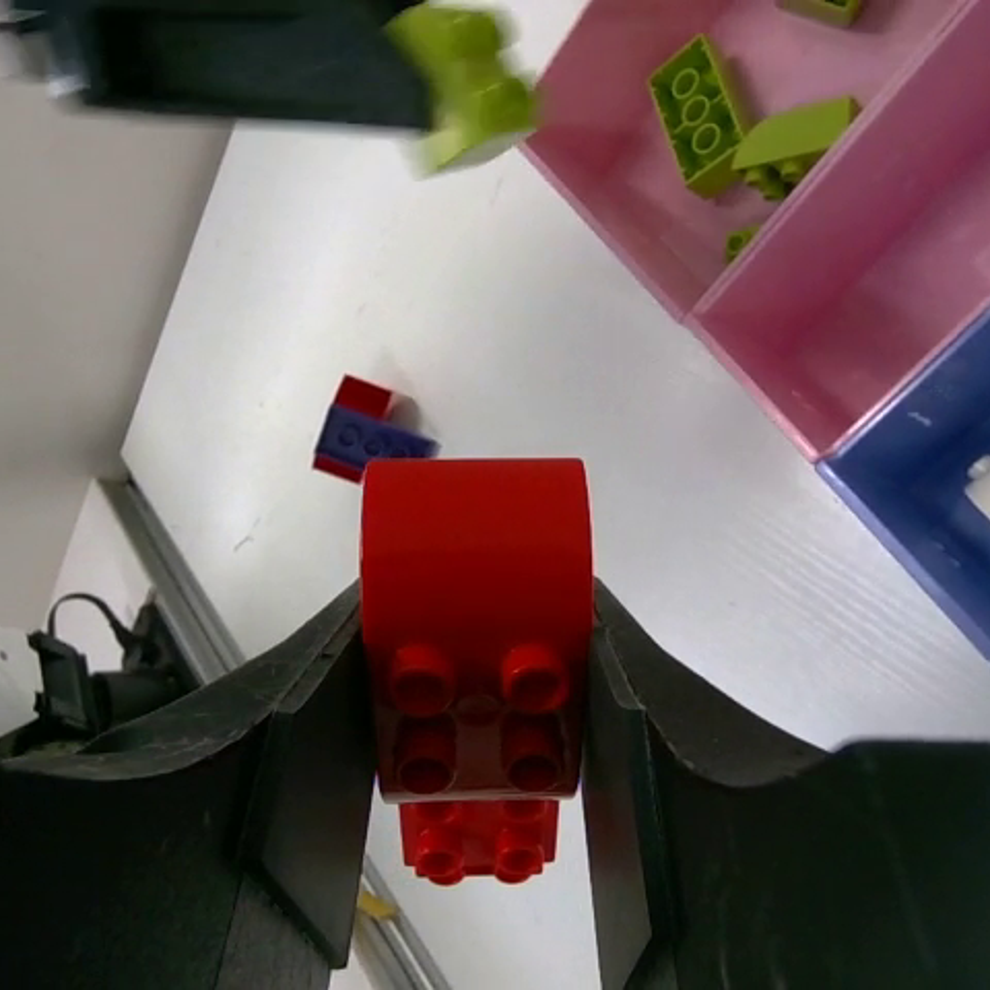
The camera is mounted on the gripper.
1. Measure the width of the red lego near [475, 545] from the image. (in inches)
1.2 in.
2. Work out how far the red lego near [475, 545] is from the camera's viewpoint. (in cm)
11.2 cm.
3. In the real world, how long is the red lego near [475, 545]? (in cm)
5.1 cm.
